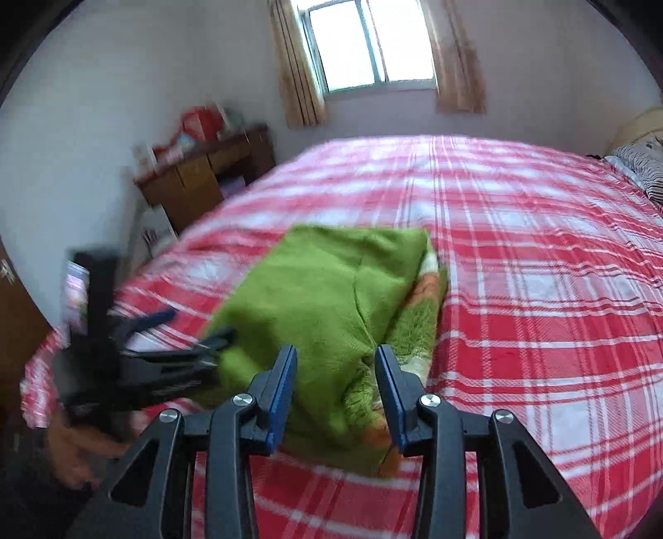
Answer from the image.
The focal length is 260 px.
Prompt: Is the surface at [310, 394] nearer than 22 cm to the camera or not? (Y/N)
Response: Y

